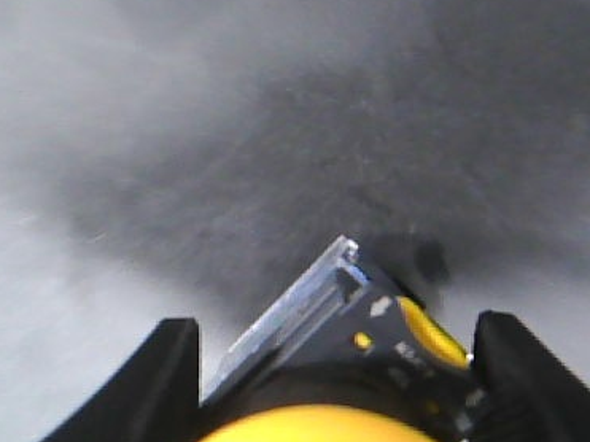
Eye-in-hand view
The 3D distance between pixel (231, 197) and pixel (337, 134) comes to 2.5 centimetres.
As the crow flies, pixel (217, 3) to pixel (500, 306) is 8.1 centimetres.
From the viewpoint of this photo, pixel (552, 279) is 15.5 centimetres away.
